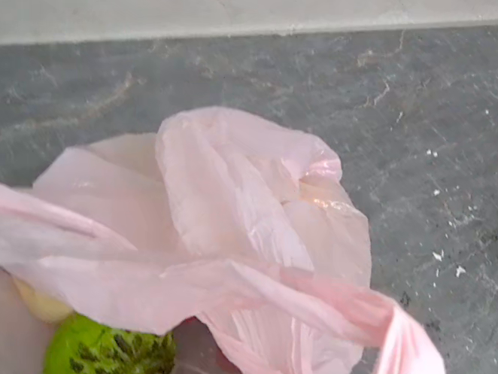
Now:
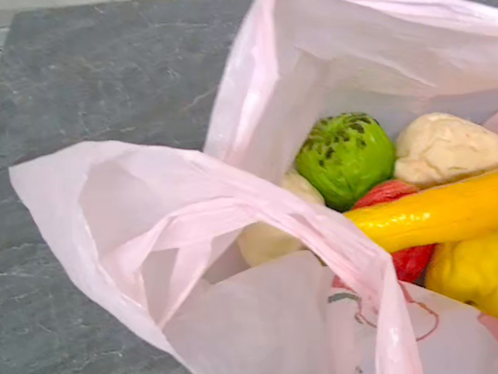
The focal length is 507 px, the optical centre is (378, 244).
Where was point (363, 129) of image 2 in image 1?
hidden
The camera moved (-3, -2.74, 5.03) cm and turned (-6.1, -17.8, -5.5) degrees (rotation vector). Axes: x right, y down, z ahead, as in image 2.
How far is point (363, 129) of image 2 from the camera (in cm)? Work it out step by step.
In image 1: hidden, so can't triangulate
Estimated depth ≈ 36.1 cm
